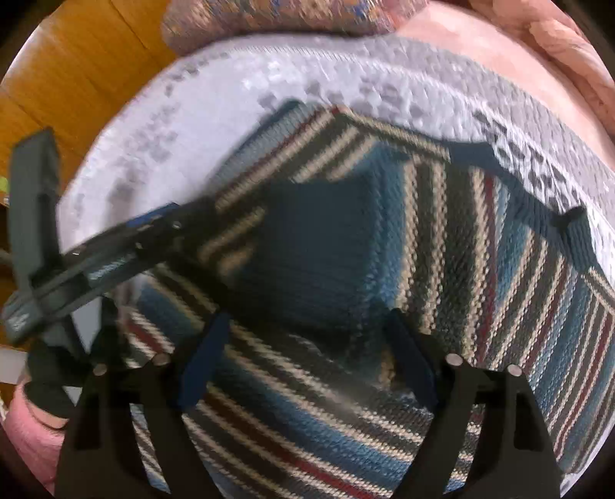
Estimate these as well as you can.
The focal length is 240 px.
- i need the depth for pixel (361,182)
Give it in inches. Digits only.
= 5.9
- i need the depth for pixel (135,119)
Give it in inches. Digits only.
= 12.8
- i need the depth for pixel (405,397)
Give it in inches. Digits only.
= 4.7
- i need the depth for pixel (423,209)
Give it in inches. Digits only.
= 5.4
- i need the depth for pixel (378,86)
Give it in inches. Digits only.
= 8.2
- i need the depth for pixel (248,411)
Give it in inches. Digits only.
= 5.3
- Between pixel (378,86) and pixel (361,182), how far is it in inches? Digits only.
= 6.2
